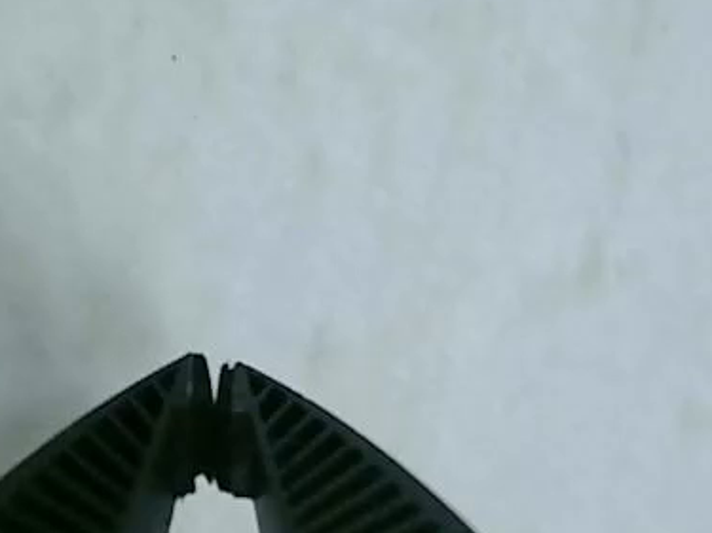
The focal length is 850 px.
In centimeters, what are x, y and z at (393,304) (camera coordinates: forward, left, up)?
(17.9, -0.8, -0.8)

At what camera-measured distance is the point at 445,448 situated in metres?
0.188

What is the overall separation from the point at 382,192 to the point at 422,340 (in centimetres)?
3.3

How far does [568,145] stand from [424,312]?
53 millimetres

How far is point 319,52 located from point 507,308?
70 millimetres

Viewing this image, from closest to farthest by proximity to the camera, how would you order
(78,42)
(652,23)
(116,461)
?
(116,461), (78,42), (652,23)

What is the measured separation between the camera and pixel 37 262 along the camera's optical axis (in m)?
0.146

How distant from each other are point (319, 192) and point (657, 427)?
108 millimetres

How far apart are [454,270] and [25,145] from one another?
0.091 metres

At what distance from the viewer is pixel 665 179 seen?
214 millimetres

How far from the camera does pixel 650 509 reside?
0.217 m

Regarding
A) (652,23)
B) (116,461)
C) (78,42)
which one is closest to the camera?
(116,461)

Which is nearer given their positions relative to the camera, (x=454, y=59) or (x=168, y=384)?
(x=168, y=384)

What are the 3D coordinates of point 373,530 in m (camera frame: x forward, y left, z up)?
(0.097, -0.002, -0.030)

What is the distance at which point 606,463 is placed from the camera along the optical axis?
0.688 feet

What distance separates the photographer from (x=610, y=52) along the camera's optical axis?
20.5 centimetres

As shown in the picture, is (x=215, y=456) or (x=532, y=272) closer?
(x=215, y=456)

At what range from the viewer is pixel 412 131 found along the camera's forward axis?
0.593 feet

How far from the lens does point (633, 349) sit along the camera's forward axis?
21.2cm

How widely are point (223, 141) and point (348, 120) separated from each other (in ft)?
0.090

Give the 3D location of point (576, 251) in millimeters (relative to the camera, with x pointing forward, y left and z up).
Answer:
(202, -50, 3)

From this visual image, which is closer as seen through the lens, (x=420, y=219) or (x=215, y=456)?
(x=215, y=456)

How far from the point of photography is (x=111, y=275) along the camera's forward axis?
0.152 m
